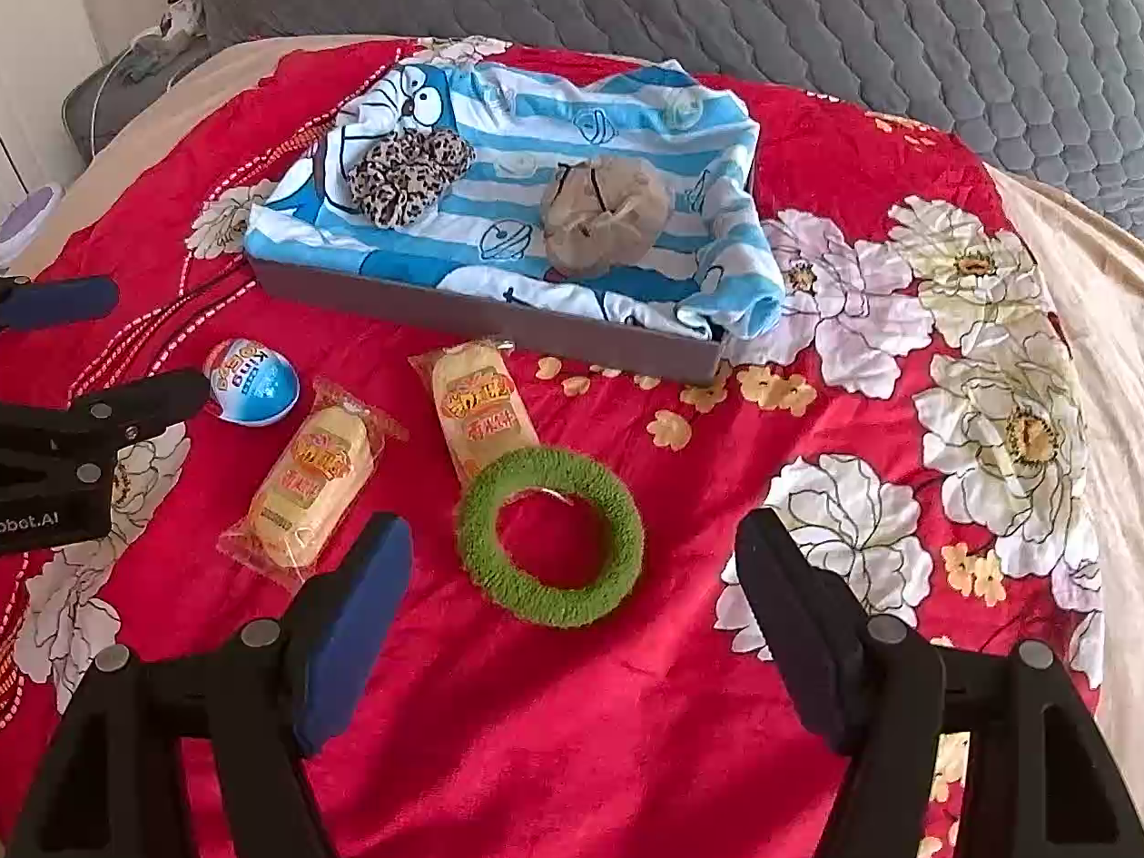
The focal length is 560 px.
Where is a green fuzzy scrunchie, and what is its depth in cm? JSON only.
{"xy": [545, 468], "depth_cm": 22.6}
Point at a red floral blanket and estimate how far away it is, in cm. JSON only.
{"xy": [630, 763], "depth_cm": 18.8}
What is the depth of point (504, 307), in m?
0.287
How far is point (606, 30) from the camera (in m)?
0.567
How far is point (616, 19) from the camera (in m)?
0.555
